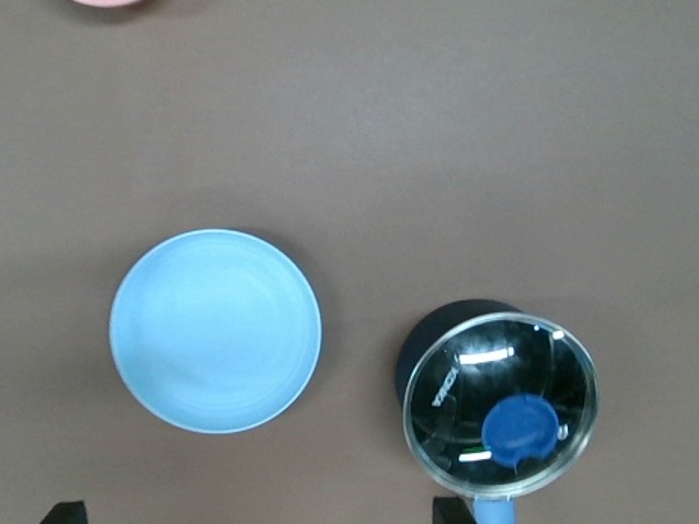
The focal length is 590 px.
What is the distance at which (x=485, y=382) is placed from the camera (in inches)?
19.86

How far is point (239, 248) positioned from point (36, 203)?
0.197 meters

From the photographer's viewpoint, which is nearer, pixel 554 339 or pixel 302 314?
pixel 554 339

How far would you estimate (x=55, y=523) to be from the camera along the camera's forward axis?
0.125 m

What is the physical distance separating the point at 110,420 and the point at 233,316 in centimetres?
17.1

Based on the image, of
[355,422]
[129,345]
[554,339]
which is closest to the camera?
[554,339]

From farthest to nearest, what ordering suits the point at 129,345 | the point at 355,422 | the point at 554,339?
the point at 355,422, the point at 129,345, the point at 554,339

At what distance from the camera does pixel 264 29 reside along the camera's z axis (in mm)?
528

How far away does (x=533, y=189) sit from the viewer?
0.570m

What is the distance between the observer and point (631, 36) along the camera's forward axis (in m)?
0.556

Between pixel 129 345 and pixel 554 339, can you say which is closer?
pixel 554 339

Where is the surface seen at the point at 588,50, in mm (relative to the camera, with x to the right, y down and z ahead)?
(213, -189, 554)

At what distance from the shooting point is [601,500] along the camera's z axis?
62.7 centimetres

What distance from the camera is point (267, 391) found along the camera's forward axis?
0.568 m

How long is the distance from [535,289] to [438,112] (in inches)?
7.65

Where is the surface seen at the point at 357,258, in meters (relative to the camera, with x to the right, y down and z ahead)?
(0.006, -0.002, 0.567)

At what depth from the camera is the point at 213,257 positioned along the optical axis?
54.8 cm

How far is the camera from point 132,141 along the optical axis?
0.533m

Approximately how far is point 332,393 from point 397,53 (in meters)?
0.329

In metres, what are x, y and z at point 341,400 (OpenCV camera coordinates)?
(-0.008, 0.141, 0.589)

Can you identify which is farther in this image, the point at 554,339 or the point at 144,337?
the point at 144,337

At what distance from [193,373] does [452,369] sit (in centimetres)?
25.0

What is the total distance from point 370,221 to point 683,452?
0.410 meters
